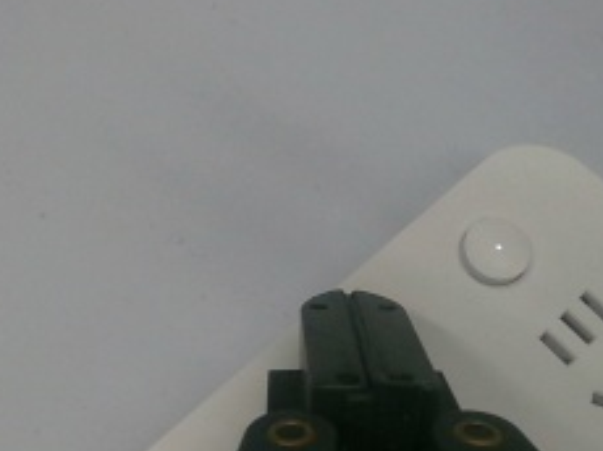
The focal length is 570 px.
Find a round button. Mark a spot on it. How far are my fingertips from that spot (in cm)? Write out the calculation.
Where the fingertips would meet: pixel (329, 337), depth ≈ 11.2 cm
Round button: pixel (494, 250), depth ≈ 11.7 cm
Forward = object depth - fingertip depth = 11.7 - 11.2 = 0.5 cm
Right of the fingertips ≈ 3.4 cm
Down from the fingertips ≈ -1.7 cm
Distance = sqrt(forward^2 + right^2 + down^2) = sqrt(0.5^2 + 3.4^2 + (-1.7)^2) = 3.8 cm
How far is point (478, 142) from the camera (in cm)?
16.3
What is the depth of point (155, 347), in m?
0.142
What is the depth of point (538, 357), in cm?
11.1
